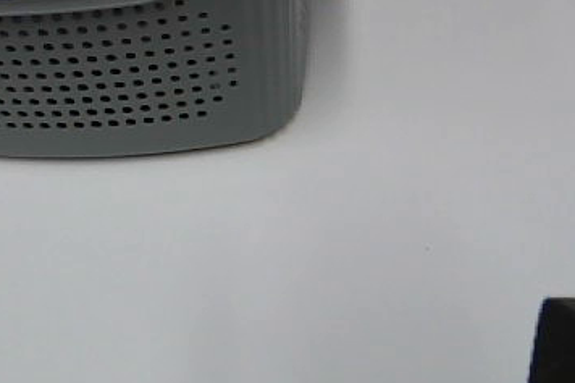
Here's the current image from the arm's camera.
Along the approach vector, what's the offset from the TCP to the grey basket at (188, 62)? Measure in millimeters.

311 millimeters

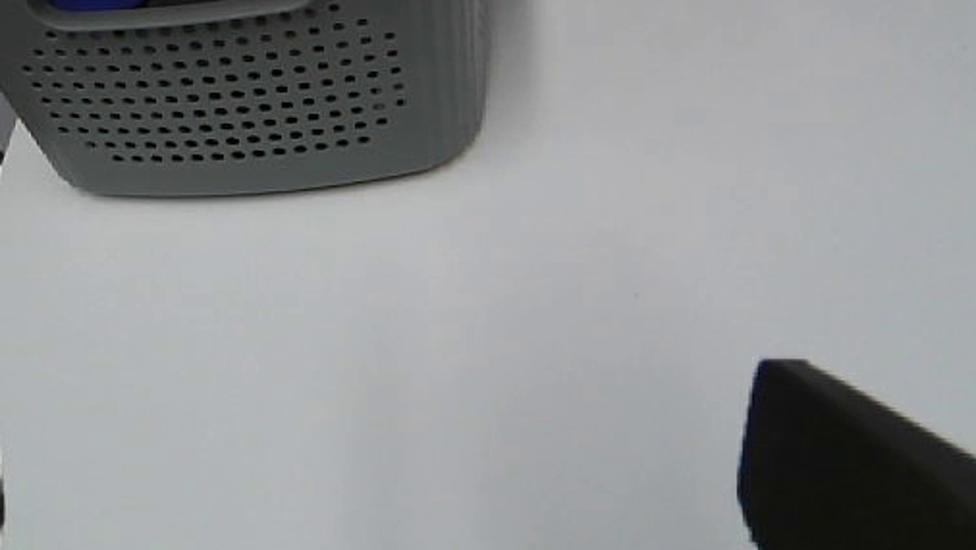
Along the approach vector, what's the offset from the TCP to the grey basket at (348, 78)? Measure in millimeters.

311 millimeters

